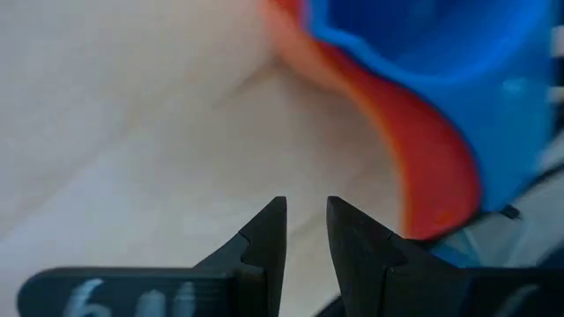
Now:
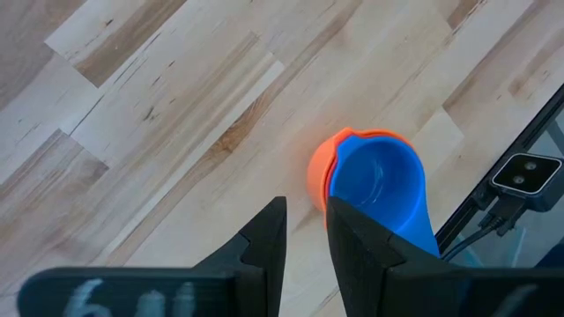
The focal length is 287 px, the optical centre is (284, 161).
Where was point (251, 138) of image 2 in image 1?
out of view
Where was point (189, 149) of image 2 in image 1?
out of view
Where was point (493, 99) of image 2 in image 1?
out of view
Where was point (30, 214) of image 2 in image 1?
out of view
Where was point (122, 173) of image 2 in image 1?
out of view
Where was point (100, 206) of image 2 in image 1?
out of view
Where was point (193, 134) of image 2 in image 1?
out of view
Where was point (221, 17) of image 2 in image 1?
out of view
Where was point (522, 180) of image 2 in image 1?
out of view
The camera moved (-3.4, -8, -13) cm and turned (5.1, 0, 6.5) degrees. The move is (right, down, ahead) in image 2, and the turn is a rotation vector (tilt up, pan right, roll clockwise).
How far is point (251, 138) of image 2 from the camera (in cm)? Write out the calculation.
Match in image 1: out of view, so can't triangulate
Estimated depth ≈ 23.8 cm
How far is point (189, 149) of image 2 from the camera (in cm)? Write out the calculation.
Match in image 1: out of view, so can't triangulate
Estimated depth ≈ 22.8 cm
